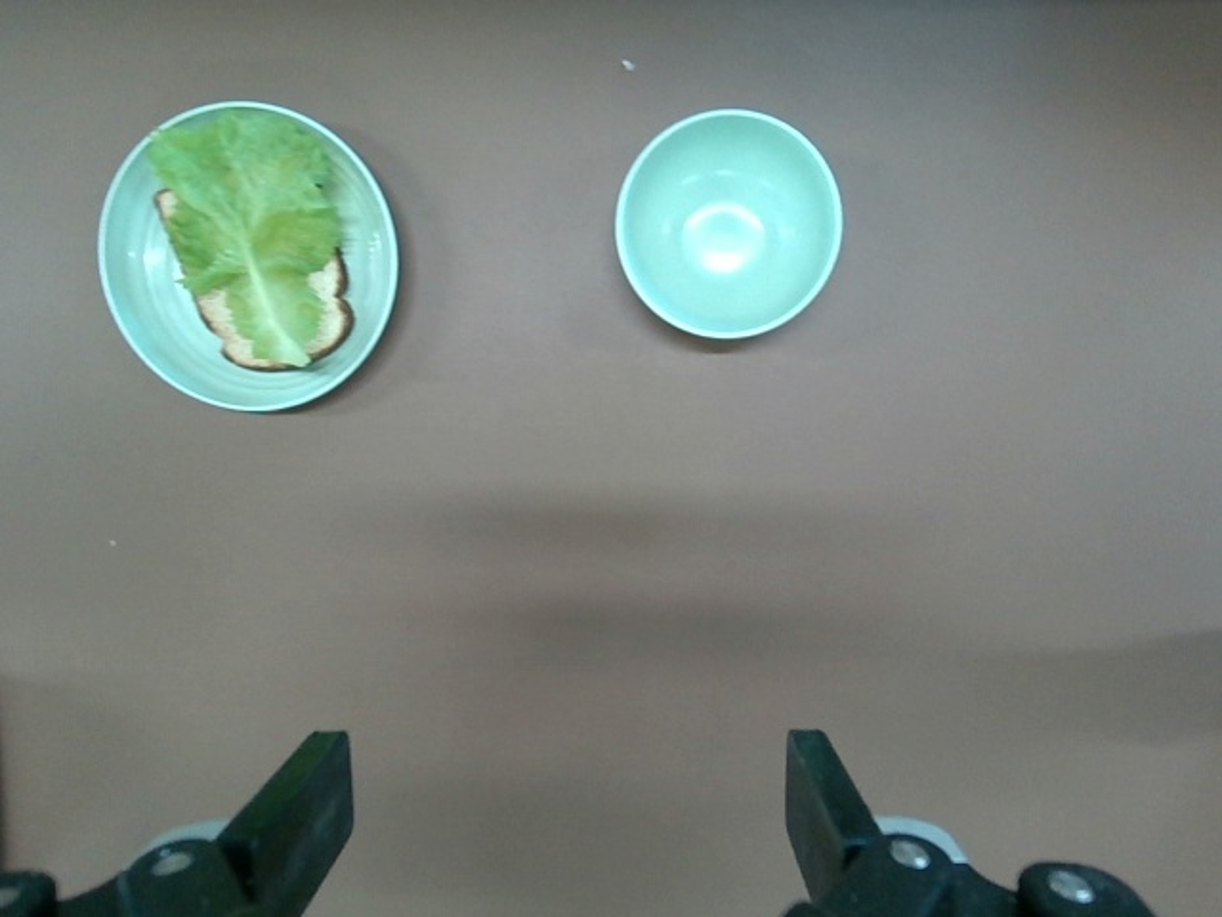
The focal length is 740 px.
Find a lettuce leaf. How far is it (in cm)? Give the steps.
Location: (252, 228)
Edges: (227, 111), (290, 363)
Span in the image = √((290 − 227)² + (363 − 111)²) = 260 px
Physical span ≈ 16.8 cm
Depth = focal length × physical span ÷ span in the image = 740 × 16.8 ÷ 260 = 47.8 cm
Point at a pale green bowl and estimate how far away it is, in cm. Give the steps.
Location: (728, 214)
Edges: (728, 109), (728, 337)
Span in the image = 337 − 109 = 228 px
Physical span ≈ 13.9 cm
Depth = focal length × physical span ÷ span in the image = 740 × 13.9 ÷ 228 = 45.1 cm
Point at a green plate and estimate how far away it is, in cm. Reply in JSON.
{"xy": [159, 319], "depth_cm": 50.0}
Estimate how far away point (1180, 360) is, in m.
0.49
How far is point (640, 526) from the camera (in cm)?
52.0
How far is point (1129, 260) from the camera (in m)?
0.49
